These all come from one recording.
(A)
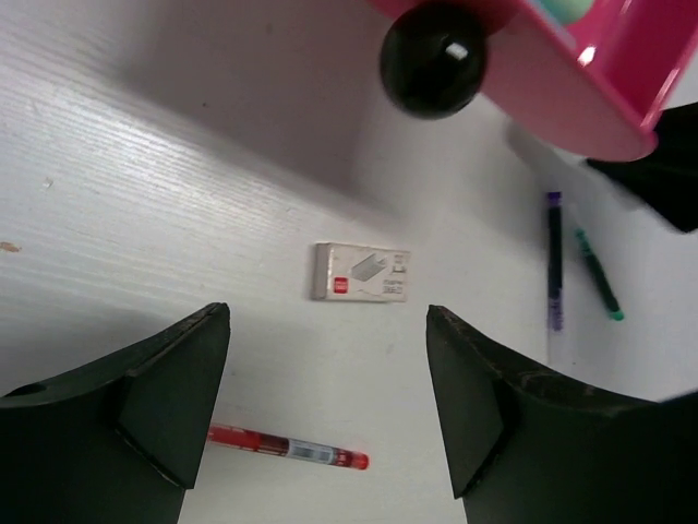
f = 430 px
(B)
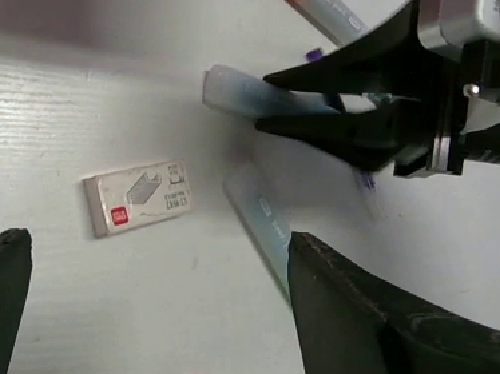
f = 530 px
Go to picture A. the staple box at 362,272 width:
3.0 centimeters
